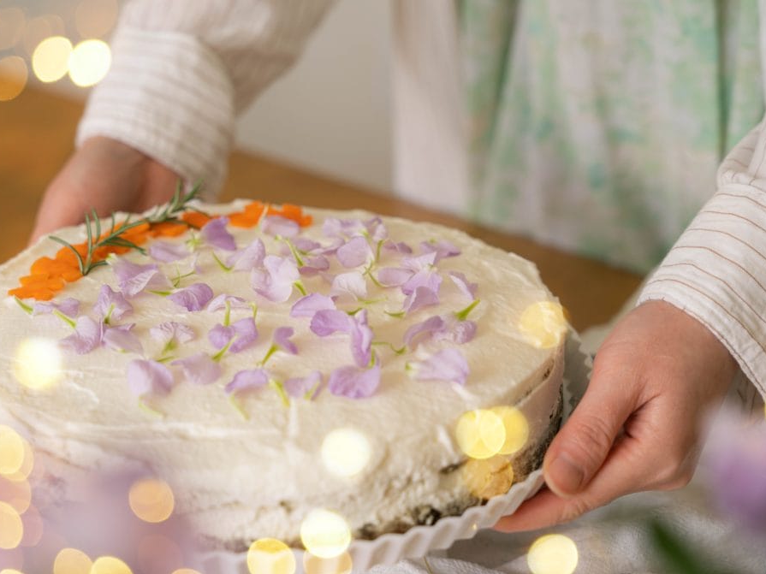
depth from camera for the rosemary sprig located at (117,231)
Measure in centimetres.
59.9 centimetres

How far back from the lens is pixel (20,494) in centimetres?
49.2 centimetres

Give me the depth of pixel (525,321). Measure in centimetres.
55.5 centimetres

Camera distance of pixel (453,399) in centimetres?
50.3 centimetres

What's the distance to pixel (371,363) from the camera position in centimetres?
51.1 centimetres

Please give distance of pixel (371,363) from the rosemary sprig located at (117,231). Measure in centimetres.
15.2 centimetres

